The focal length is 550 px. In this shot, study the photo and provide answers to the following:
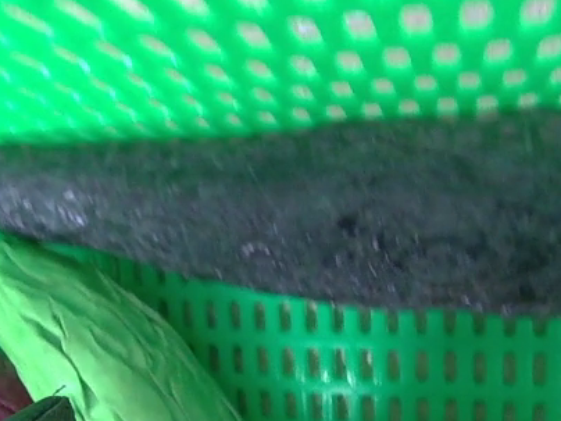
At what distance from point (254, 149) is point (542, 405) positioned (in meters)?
0.09

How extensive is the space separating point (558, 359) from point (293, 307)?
61 millimetres

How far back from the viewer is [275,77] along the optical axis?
0.09 meters

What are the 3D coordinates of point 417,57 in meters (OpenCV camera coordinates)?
(0.020, -0.023, 0.081)

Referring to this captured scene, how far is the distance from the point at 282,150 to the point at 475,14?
42mm

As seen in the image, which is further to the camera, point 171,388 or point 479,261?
point 171,388

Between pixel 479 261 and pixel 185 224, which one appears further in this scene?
pixel 185 224

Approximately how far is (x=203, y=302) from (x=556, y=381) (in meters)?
0.09

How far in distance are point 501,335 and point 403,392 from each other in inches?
1.05

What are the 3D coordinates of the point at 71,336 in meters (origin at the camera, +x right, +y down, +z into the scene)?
(-0.043, 0.026, 0.115)

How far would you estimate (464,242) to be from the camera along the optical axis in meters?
0.09

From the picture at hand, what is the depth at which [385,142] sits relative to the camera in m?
0.10

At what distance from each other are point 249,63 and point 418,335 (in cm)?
7.3

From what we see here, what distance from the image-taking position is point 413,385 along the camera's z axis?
0.12m

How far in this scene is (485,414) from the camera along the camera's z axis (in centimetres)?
12.1

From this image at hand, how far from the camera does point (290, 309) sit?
13.2cm

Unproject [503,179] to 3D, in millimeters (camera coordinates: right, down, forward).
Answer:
(35, -5, 84)

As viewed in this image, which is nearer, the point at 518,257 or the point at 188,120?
the point at 518,257

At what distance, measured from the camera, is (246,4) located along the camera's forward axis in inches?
2.91

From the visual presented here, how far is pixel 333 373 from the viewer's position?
13.0 cm

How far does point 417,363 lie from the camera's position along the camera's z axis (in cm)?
12.4
